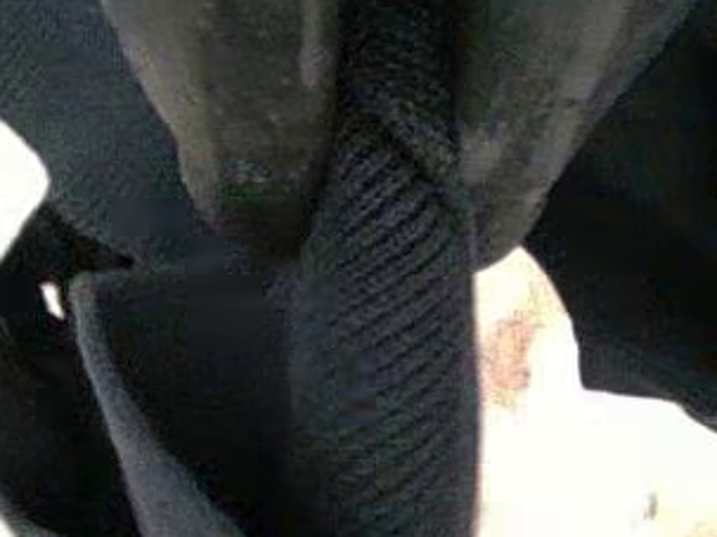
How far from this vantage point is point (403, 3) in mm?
66

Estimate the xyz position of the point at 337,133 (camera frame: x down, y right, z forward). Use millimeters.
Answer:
(-9, -2, 67)

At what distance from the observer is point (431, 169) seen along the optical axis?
64 mm

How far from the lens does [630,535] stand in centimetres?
113.8

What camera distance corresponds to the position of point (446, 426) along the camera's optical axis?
0.067 metres

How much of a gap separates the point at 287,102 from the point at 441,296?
0.66 inches

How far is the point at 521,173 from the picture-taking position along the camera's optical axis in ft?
0.228

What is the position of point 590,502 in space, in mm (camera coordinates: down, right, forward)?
(276, 272, 1100)

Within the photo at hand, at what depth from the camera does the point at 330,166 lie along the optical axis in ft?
0.222

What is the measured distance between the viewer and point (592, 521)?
1.114 meters

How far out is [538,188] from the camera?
72 millimetres

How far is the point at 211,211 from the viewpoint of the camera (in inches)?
3.00

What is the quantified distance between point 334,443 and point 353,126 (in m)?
0.023

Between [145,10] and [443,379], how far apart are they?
32 millimetres

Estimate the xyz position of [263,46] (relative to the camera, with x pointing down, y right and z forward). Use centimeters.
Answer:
(-1.4, -0.6, 6.1)
